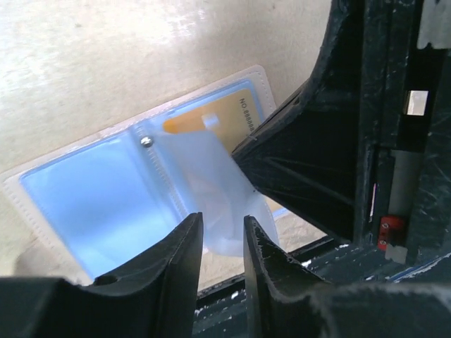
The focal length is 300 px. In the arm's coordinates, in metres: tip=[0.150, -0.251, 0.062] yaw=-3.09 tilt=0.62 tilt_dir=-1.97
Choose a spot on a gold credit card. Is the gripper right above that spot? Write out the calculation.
Gold credit card: pixel (226, 116)
Spot straight below the gripper: (202, 188)
Offset right in the image ≈ 0.014 m
Offset up in the image ≈ 0.045 m
Image right, in the arm's axes = (cos(yaw), sin(yaw)) = (cos(-3.09), sin(-3.09)) = (-0.999, -0.052)
Image up, in the arm's axes = (-sin(yaw), cos(yaw)) = (0.052, -0.999)
Move = offset right × image right + offset up × image up = 0.014 × (-0.999, -0.052) + 0.045 × (0.052, -0.999) = (-0.012, -0.046) m
New position = tip + move = (0.150, -0.251) + (-0.012, -0.046) = (0.138, -0.297) m
Distance to move = √((-0.012)² + (-0.046)²) = 0.048 m
Lined up (within 0.02 m)? 0.048 ≥ 0.02, so no
